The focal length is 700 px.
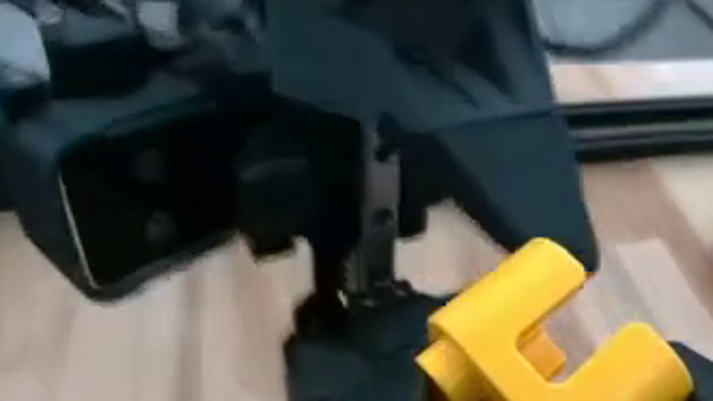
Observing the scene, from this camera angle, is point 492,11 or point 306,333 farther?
point 306,333

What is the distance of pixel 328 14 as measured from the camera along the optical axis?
14.5cm

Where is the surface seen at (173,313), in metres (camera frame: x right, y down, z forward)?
(-0.117, 0.075, 0.482)

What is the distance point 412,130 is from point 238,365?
34.4 cm

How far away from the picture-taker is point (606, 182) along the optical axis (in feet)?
1.960

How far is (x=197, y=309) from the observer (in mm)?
485

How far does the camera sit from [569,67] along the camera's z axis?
75.0 centimetres

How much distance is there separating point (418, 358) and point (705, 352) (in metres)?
0.432

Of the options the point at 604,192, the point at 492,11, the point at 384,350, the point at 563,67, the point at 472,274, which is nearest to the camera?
the point at 492,11

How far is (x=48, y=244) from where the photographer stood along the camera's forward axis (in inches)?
7.20

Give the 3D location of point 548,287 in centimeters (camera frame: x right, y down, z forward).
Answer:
(2.6, 1.2, 9.0)

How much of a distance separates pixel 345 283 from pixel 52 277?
0.365m

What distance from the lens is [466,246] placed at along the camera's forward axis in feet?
1.744

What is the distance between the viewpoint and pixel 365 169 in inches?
7.34

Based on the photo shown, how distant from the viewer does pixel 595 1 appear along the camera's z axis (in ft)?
9.920

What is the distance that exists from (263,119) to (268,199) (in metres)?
0.021

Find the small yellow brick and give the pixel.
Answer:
(554, 376)

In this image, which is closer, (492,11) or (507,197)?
(507,197)
